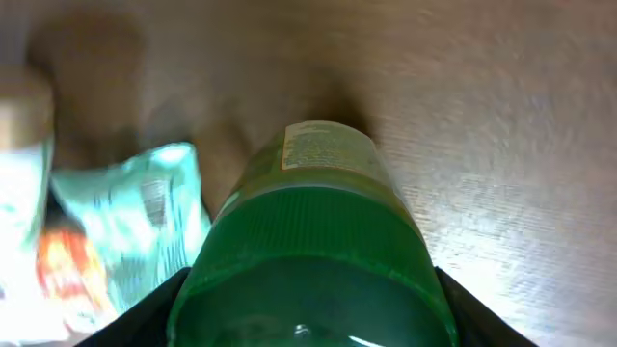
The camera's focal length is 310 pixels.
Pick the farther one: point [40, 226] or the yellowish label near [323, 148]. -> Farther: point [40, 226]
